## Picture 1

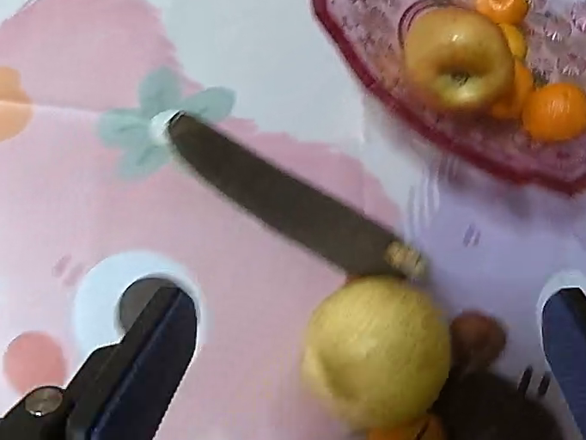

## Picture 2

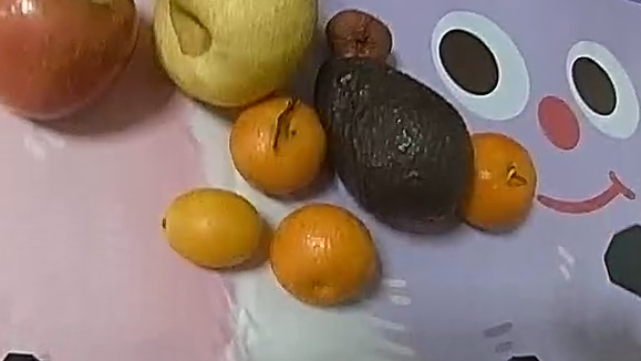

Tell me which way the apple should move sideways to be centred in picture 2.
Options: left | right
right
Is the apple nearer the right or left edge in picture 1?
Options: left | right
right
